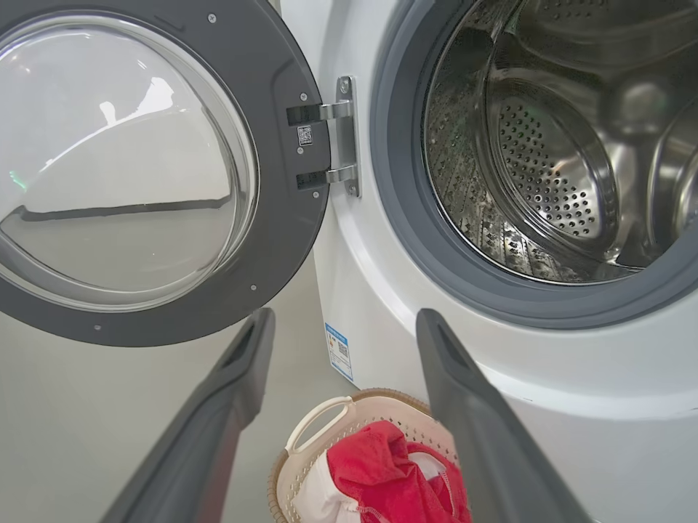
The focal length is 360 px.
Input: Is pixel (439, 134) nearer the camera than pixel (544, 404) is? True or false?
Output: false
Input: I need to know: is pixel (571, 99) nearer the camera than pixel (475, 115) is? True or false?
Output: true
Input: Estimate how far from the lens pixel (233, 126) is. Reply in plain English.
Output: 354mm or so.
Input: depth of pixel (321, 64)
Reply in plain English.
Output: Estimated at 370mm.
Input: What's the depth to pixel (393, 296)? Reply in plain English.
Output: Approximately 461mm.
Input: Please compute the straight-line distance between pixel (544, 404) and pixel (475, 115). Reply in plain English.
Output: I'd say 442mm.
